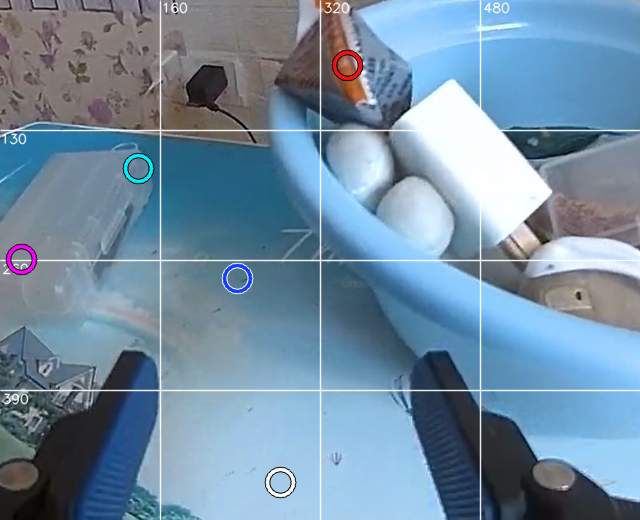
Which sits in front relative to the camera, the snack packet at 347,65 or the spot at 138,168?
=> I'd say the snack packet at 347,65.
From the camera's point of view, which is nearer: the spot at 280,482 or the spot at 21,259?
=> The spot at 280,482 is closest.
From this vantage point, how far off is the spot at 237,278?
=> It's about 0.266 meters away.
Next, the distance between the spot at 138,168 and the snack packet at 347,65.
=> That's roughly 0.179 meters.
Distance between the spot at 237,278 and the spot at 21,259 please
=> The distance is about 0.101 meters.
